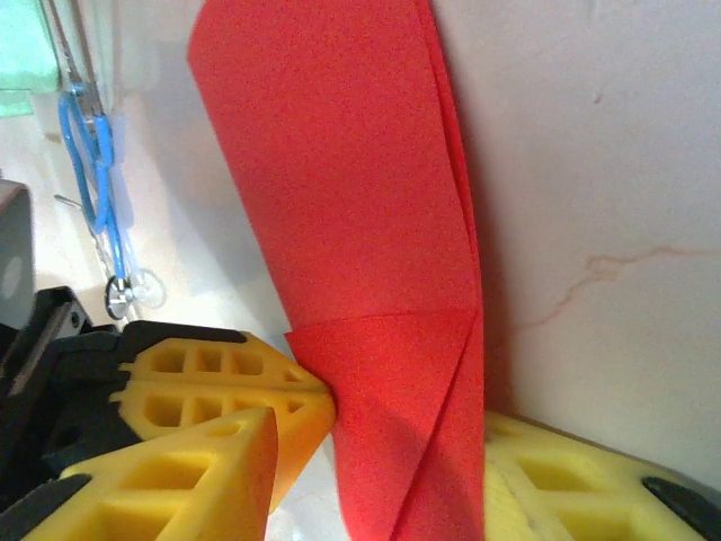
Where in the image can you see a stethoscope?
[94,169]

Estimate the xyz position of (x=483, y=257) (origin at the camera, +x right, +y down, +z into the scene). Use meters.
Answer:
(0.024, -0.002, 0.083)

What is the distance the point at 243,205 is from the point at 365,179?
0.07 meters

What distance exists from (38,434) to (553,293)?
0.13m

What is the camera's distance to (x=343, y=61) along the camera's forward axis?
98 mm

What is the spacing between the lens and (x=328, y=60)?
101mm

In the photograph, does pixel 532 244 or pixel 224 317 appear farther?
pixel 224 317

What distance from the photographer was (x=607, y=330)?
6.8cm

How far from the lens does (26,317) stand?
13.3 centimetres

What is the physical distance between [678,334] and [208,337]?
0.13 metres

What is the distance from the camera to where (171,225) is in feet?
0.84

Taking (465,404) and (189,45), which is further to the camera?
(189,45)

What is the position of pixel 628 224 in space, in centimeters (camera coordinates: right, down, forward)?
(3.8, -0.6, 6.1)

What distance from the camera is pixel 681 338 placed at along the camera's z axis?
0.06 metres

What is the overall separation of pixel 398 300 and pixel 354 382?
0.04m

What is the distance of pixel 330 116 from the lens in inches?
4.23

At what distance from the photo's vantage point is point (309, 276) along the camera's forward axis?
138 millimetres

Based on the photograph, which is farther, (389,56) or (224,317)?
(224,317)
